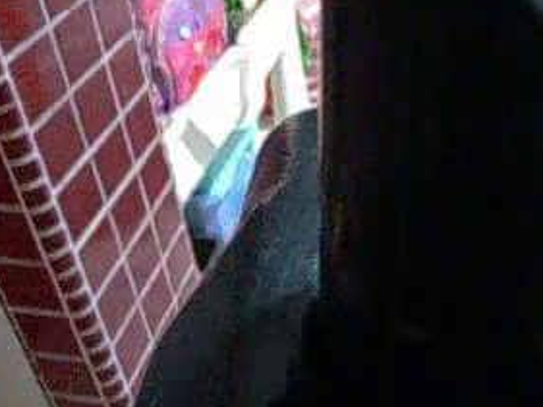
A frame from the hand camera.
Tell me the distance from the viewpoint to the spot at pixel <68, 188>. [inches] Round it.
21 in
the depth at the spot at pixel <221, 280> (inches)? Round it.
3 in
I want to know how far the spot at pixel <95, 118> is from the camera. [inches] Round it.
22 in
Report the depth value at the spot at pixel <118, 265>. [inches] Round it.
24 in
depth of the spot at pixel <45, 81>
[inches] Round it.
20 in
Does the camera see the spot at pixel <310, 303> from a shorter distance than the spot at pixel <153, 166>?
yes
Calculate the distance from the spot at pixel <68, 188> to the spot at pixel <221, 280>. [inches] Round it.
19 in
